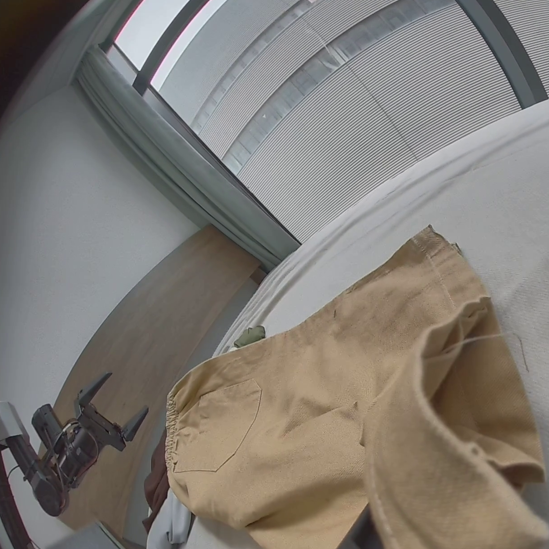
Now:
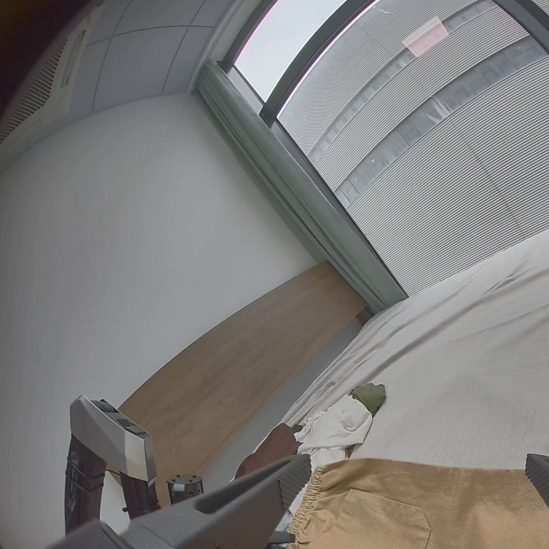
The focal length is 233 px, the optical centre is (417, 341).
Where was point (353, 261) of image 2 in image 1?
[237, 217]
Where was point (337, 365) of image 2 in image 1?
[234, 330]
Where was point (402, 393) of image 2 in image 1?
[278, 326]
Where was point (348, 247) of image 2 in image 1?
[229, 203]
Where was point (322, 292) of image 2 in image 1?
[209, 257]
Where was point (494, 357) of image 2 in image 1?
[359, 259]
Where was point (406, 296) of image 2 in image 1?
[299, 244]
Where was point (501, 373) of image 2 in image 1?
[362, 269]
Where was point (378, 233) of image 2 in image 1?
[261, 182]
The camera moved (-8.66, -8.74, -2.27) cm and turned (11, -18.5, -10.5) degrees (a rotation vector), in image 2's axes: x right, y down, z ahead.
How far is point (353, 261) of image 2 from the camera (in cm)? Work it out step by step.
In image 1: (237, 217)
Lens distortion: too large to triangulate
Estimated depth ~ 128.8 cm
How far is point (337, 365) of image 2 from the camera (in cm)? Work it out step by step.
In image 1: (234, 330)
Lens distortion: too large to triangulate
Estimated depth ~ 100.2 cm
